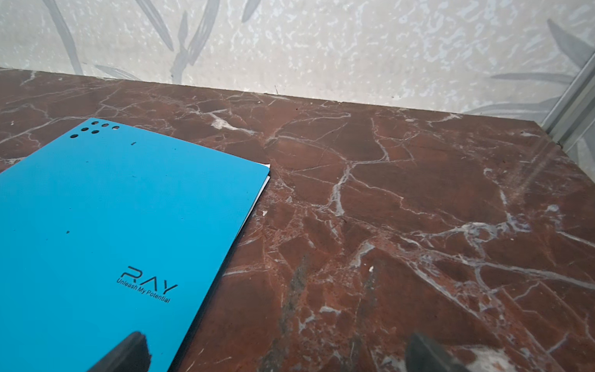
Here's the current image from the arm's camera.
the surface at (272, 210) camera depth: 25 centimeters
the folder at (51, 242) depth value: 20 centimeters
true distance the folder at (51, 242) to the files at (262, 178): 19 centimeters
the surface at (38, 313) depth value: 16 centimeters
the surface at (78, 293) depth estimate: 17 centimeters
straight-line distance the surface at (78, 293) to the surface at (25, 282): 4 centimeters
